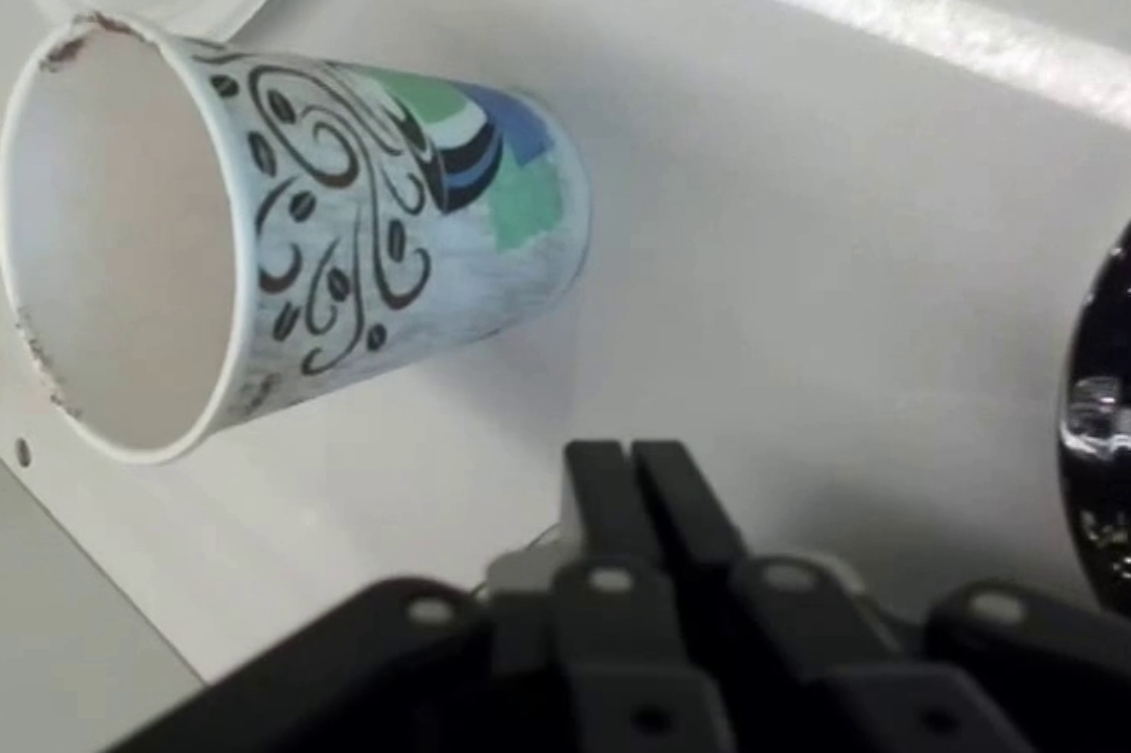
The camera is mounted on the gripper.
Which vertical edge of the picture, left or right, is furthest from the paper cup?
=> right
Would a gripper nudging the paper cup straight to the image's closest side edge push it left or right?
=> left
